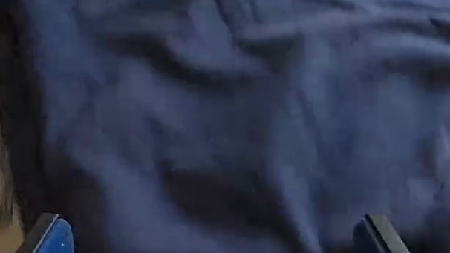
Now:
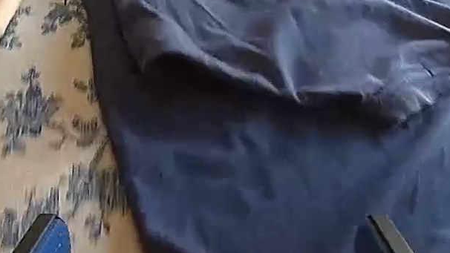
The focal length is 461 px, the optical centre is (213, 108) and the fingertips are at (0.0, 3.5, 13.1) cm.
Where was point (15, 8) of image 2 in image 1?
out of view
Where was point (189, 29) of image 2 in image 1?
[150, 175]
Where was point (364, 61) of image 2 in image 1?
[401, 156]
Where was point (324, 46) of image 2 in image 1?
[344, 147]
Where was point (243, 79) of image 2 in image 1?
out of view
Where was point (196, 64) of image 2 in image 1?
out of view
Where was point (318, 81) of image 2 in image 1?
[347, 214]
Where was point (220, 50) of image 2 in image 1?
[199, 198]
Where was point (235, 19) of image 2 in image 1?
[212, 124]
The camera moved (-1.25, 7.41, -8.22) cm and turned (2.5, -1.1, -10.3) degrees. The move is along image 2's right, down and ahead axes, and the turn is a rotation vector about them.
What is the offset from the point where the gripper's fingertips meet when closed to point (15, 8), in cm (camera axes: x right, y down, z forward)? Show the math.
Same point in image 1: out of view, so can't triangulate
Estimated depth ≈ 26.0 cm
Right of the camera ≈ -12.1 cm
Down from the camera ≈ -6.2 cm
From the fingertips = (right, down, depth) - fingertips = (-12.1, -6.2, 26.0) - (0.0, 3.5, 13.1) = (-12.1, -9.7, 12.9) cm
Between the fingers? no
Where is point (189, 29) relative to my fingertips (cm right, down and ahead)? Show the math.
Same point in image 1: (150, 175)
Lens distortion: small
Without the rotation = (150, 175) rotated by (-2.5, 1.1, 10.3) degrees = (146, 184)
Parallax in y = 184 - 29 = 155 px
Pixels from centre = 184 - 108 = 76 px
Depth = (focal length * move down - pixels from centre * move ahead) / parallax = (461 * 7.41 - 76 * (-8.22)) / 155 = (3416.01 - (-624.72)) / 155 = 4040.73 / 155 = 26.1 cm
Right of the camera = (x - centre x) * depth / focal length = (189 - 213) * 26.1 / 461 = -1.4 cm
Down from the camera = (y - centre y) * depth / focal length = (29 - 108) * 26.1 / 461 = -4.5 cm
From the fingertips = (right, down, depth) - fingertips = (-1.4, -4.5, 26.1) - (0.0, 3.5, 13.1) = (-1.4, -8.0, 13.0) cm
Between the fingers? no
